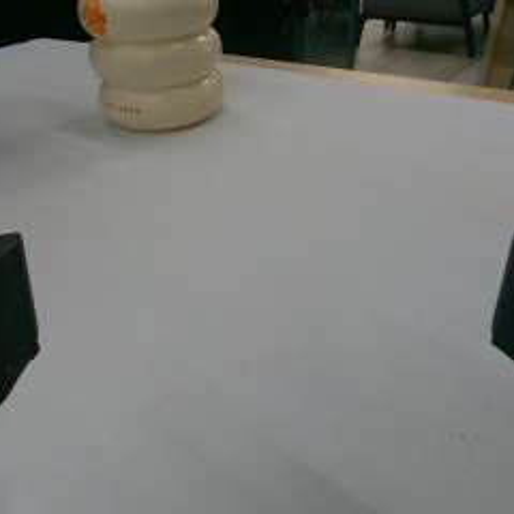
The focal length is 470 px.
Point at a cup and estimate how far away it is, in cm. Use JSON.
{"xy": [159, 65], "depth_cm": 33.0}
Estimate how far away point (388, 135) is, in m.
0.332
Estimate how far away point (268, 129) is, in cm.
35.4
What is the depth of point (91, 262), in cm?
23.1
